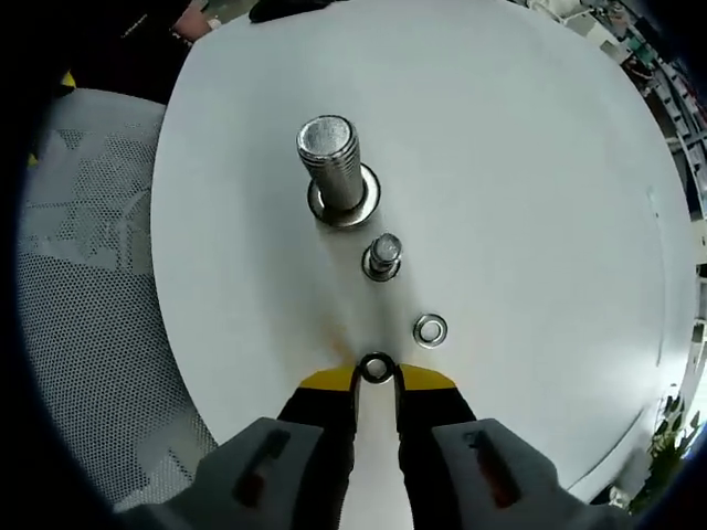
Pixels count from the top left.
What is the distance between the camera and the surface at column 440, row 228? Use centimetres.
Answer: The camera is 12.8 centimetres from the surface at column 440, row 228.
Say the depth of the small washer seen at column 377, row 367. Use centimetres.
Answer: 12.3 centimetres, roughly.
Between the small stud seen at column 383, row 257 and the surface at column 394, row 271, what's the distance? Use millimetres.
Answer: About 59 millimetres, straight-line.
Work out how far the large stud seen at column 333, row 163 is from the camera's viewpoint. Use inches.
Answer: Around 2.6 inches.
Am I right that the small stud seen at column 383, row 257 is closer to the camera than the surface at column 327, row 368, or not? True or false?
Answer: true
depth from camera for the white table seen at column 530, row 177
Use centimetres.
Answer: 13.0 centimetres.
